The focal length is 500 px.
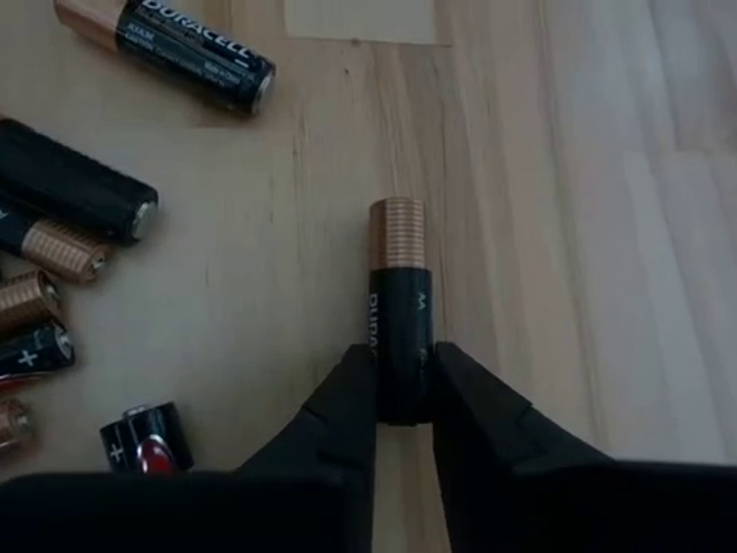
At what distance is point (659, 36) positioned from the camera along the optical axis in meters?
0.157

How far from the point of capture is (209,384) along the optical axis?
105mm

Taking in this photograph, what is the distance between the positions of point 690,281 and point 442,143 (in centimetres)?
7.7

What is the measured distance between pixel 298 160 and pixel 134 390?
0.064 m

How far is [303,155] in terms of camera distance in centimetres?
12.1

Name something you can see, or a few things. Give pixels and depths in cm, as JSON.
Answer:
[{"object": "single black-and-copper battery", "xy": [396, 300], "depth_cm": 10.5}]

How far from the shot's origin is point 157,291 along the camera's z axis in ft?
0.350

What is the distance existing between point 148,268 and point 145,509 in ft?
0.265

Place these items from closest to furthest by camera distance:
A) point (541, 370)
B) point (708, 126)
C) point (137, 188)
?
point (137, 188) → point (541, 370) → point (708, 126)

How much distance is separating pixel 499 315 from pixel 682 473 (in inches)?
3.45

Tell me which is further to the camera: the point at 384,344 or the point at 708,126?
the point at 708,126

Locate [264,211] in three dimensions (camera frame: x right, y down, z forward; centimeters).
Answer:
(-2.4, -1.5, 11.6)

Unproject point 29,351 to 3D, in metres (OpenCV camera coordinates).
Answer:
(-0.064, 0.014, 0.091)

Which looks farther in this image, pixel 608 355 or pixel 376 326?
pixel 608 355

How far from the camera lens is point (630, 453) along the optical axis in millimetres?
124

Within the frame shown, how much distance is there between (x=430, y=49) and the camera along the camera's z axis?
13.7cm

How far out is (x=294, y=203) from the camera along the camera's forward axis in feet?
0.387

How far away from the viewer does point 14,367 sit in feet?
0.296
